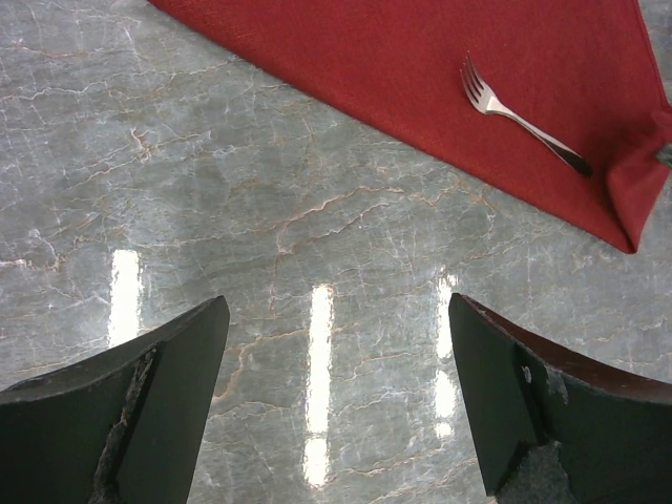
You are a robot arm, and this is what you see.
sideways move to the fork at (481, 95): 12.5 centimeters right
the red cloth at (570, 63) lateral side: right
